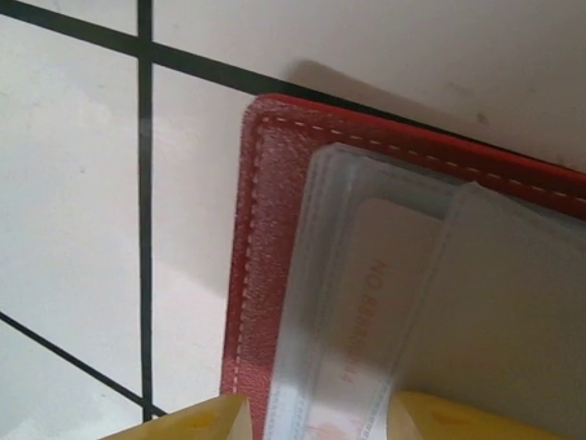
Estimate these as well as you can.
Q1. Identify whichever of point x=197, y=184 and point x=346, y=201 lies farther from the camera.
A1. point x=197, y=184

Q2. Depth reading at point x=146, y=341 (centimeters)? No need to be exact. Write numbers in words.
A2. thirteen centimetres

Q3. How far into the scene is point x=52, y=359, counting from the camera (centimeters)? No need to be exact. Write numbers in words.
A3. sixteen centimetres

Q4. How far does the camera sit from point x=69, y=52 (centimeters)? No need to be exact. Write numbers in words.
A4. eleven centimetres

